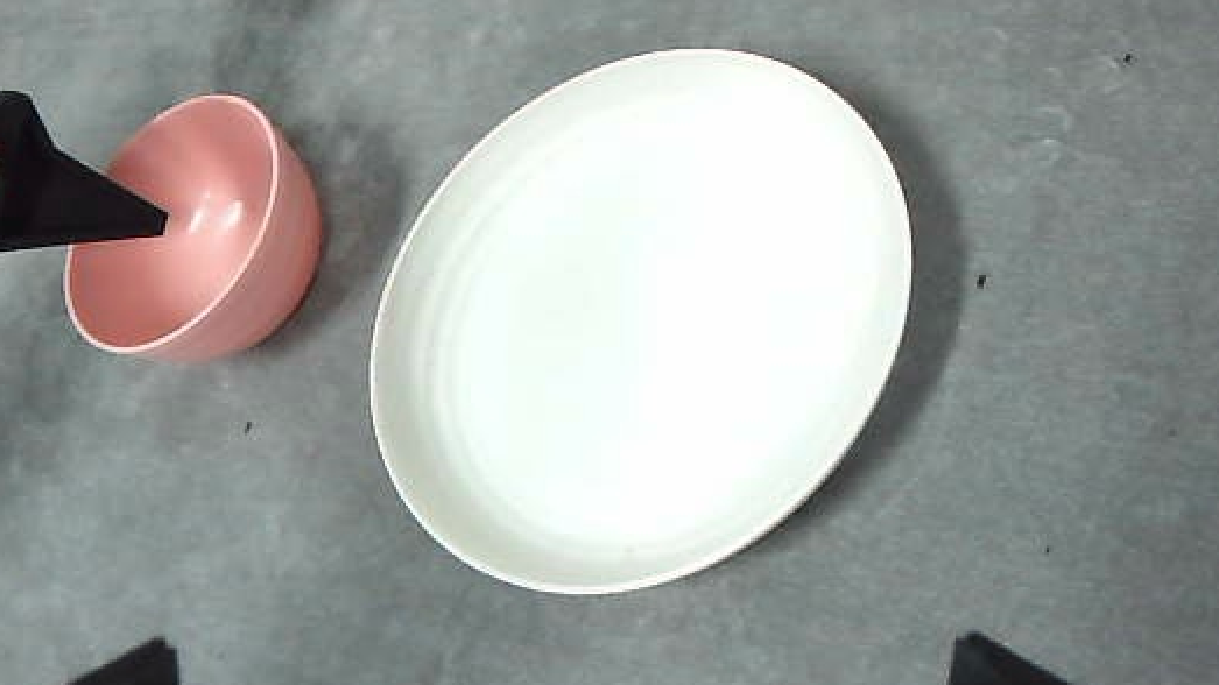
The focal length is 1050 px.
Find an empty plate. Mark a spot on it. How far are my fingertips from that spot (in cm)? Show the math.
Where the fingertips would meet: at (572, 671), depth ≈ 12.3 cm
Empty plate: at (639, 318), depth ≈ 37.3 cm
Ahead = object depth - fingertip depth = 37.3 - 12.3 = 25.0 cm
Right of the fingertips ≈ 2.6 cm
Down from the fingertips ≈ -6.6 cm
Straight-line distance = sqrt(ahead^2 + right^2 + down^2) = sqrt(25.0^2 + 2.6^2 + (-6.6)^2) = 26.0 cm
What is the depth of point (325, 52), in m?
0.518
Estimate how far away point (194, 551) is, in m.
0.447
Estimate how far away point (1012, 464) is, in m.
0.305
